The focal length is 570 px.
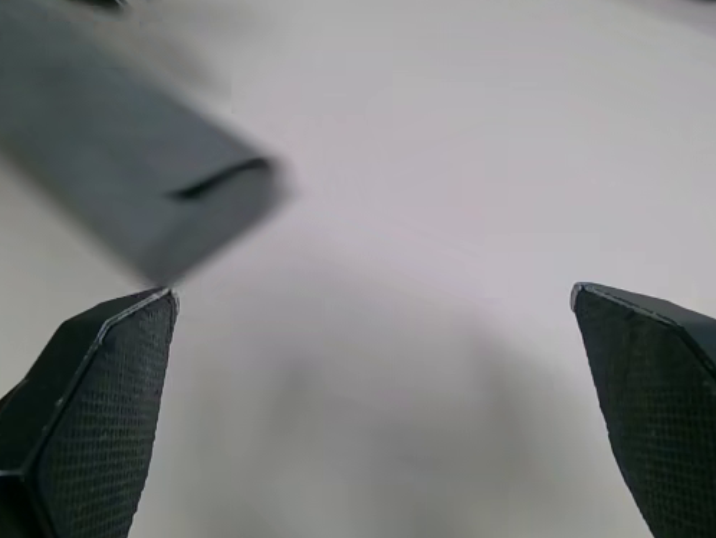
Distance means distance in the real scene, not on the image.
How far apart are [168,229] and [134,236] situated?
0.013 metres

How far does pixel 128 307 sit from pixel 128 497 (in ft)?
0.087

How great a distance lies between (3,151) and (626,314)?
227 millimetres

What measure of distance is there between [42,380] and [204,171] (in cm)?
12.1

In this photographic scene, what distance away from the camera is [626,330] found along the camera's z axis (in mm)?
88

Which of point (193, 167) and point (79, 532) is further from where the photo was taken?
point (193, 167)

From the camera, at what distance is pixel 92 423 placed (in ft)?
0.213

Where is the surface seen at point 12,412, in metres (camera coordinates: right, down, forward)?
(-0.038, 0.016, 0.059)

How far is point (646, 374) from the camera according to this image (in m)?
0.082

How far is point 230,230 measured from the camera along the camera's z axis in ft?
0.653

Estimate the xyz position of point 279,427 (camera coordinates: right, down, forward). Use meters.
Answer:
(-0.020, 0.041, 0.144)

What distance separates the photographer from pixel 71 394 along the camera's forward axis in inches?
2.41

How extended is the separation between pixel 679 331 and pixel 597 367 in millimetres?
21

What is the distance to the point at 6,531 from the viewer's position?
0.176 feet

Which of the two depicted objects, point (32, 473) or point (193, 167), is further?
point (193, 167)

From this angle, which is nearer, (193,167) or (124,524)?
(124,524)

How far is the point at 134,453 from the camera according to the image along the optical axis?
7.8cm

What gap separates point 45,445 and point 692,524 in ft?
0.249

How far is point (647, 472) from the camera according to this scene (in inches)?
3.18

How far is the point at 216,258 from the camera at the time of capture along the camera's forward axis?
0.197 m

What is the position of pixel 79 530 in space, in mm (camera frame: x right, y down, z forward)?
(-32, 30, 62)
